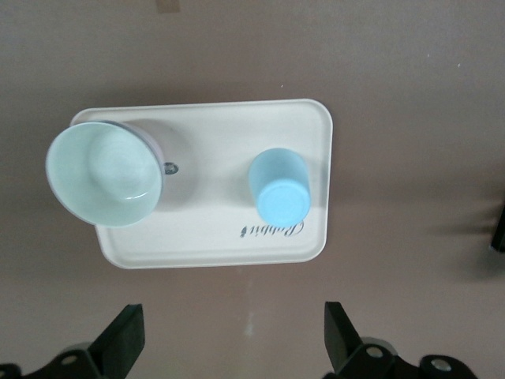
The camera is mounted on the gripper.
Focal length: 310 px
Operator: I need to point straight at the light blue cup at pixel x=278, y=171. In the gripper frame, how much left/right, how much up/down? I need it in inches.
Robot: 1.4in to the right and 2.8in up
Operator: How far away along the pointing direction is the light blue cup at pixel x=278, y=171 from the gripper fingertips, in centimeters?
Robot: 16.5cm
